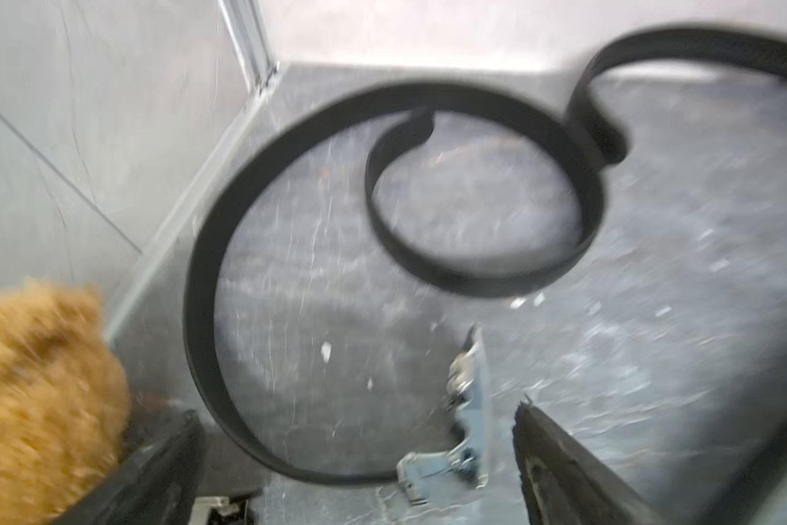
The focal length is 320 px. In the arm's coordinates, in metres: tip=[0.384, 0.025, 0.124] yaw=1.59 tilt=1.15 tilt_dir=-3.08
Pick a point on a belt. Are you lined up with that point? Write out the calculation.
Belt: pixel (584, 141)
Where the gripper would land if lowered vertically: (374, 478)
Offset right in the picture ≈ 0.171 m
Offset up in the picture ≈ 0.202 m
Picture right, in the arm's axes = (cos(yaw), sin(yaw)) = (cos(1.59), sin(1.59)) = (-0.019, 1.000)
Picture up, in the arm's axes = (-sin(yaw), cos(yaw)) = (-1.000, -0.019)
Move = offset right × picture right + offset up × picture up = 0.171 × (-0.019, 1.000) + 0.202 × (-1.000, -0.019) = (-0.205, 0.167) m
New position = tip + move = (0.384, 0.025) + (-0.205, 0.167) = (0.179, 0.192) m
Distance to move = √((-0.205)² + 0.167²) = 0.264 m
Lined up (within 0.02 m)? 0.264 ≥ 0.02, so no
